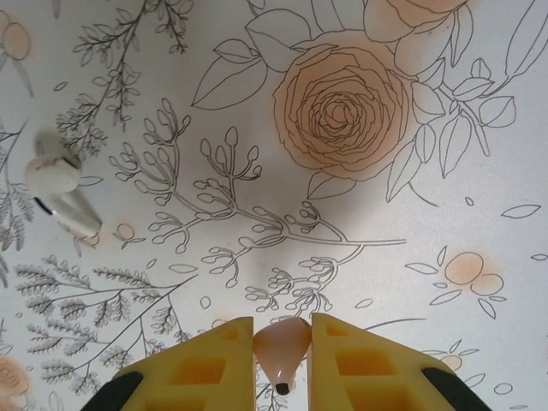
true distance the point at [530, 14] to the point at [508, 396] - 0.131m
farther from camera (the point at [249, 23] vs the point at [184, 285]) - the point at [184, 285]
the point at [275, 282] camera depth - 0.124m
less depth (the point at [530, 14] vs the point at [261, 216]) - the point at [530, 14]
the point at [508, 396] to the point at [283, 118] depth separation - 0.027m
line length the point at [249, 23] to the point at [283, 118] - 0.027m
